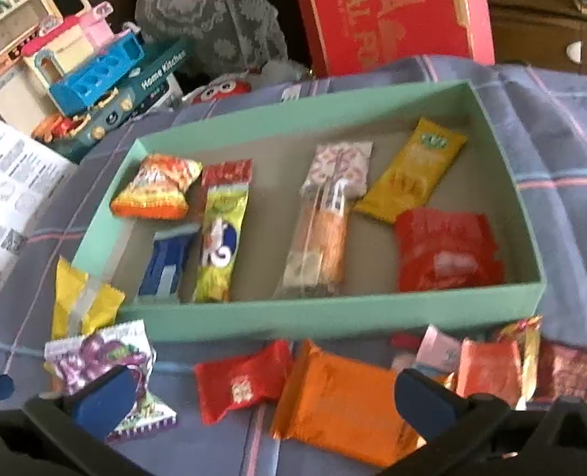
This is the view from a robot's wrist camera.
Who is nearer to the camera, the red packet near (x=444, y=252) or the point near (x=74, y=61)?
The red packet.

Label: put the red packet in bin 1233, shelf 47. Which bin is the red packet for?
Bin 1233

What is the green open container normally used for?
It is used for holding or sorting small items.

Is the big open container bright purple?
No, the big open container is pale green.

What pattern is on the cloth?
Stripes

